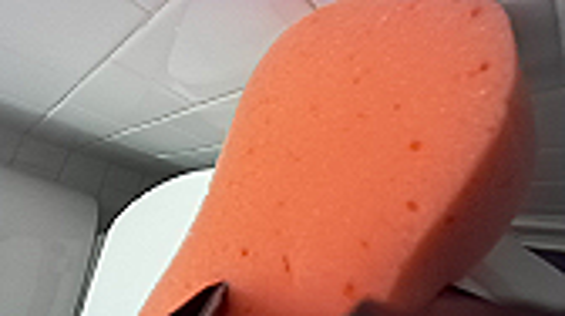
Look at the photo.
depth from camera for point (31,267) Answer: about 37 cm
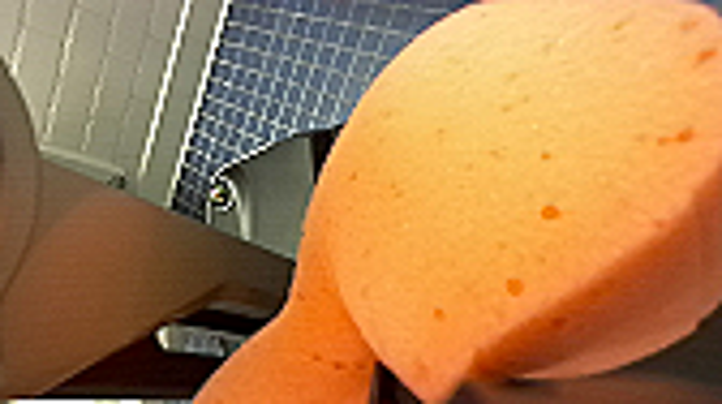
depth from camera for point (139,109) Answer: about 93 cm
